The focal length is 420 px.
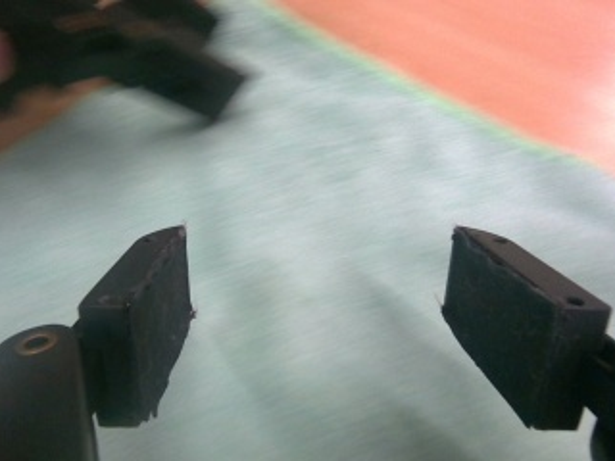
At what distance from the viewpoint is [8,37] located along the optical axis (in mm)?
94

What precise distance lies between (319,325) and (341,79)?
108mm

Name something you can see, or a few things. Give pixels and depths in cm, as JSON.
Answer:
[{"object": "blurred cloth", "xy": [335, 152], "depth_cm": 16.0}]

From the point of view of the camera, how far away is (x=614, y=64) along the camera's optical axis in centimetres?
19.0

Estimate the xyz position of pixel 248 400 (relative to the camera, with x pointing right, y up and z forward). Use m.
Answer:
(-0.016, -0.047, 0.115)

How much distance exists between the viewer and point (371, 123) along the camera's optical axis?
0.168 metres

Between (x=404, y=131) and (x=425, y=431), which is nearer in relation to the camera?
(x=425, y=431)

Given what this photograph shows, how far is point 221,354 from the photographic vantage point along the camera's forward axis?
0.121 meters

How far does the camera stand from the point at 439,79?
7.17 inches

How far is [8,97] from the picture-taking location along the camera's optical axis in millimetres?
116

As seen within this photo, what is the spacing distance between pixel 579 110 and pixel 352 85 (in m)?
0.092

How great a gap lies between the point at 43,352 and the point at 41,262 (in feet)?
0.298

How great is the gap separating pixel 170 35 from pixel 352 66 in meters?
0.088

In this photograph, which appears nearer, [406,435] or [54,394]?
[54,394]

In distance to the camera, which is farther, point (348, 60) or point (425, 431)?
point (348, 60)

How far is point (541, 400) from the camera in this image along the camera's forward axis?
0.231 feet

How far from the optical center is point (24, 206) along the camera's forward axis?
0.144m

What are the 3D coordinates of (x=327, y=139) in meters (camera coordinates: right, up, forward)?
(0.008, 0.036, 0.163)
